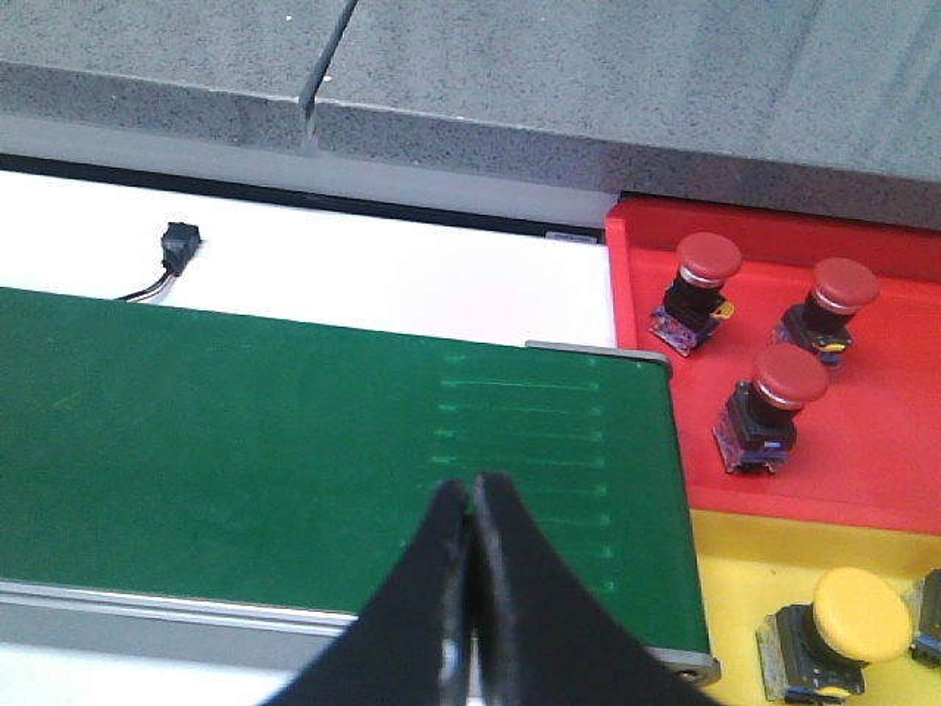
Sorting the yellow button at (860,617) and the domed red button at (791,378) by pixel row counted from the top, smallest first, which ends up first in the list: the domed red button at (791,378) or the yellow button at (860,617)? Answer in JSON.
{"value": "the domed red button"}
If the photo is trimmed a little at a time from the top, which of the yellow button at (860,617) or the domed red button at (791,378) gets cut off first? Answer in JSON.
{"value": "the domed red button"}
